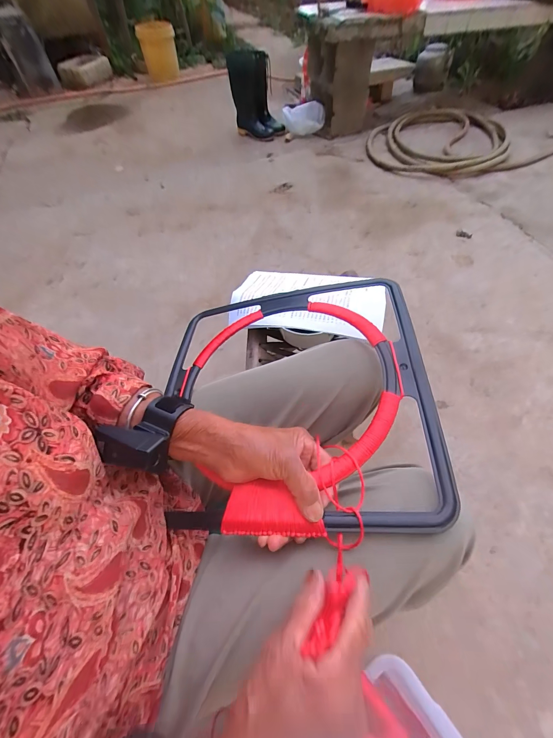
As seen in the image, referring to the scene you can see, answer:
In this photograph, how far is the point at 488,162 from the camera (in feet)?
4.387

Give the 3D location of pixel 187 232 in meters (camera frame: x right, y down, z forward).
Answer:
(-0.364, -0.556, 1.223)

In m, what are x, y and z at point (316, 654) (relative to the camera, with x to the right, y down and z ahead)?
(0.027, 0.193, 0.203)

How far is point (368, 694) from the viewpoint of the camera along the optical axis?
0.463m

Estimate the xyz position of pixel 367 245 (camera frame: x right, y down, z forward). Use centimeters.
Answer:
(33.9, -46.0, 112.0)

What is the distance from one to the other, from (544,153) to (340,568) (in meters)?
1.993

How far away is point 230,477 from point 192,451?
0.147 ft

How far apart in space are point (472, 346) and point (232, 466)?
0.870 m

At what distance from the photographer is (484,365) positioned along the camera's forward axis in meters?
0.850

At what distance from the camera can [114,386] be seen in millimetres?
308

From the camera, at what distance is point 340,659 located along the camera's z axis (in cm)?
19.6

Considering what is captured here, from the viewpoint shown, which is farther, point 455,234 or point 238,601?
point 455,234

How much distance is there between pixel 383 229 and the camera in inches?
46.26

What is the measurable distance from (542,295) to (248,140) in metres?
1.854

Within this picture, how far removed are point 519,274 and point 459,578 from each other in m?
0.936

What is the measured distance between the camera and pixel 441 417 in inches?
30.38

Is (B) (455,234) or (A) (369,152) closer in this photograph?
(B) (455,234)

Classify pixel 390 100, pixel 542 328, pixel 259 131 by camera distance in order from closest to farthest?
pixel 542 328 → pixel 259 131 → pixel 390 100

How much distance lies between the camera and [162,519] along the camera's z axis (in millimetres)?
304

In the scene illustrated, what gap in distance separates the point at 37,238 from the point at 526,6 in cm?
270.4

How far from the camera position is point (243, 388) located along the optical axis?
400 millimetres

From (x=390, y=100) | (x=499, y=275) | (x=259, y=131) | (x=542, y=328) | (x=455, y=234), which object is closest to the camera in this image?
(x=542, y=328)

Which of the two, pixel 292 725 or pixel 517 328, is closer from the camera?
pixel 292 725
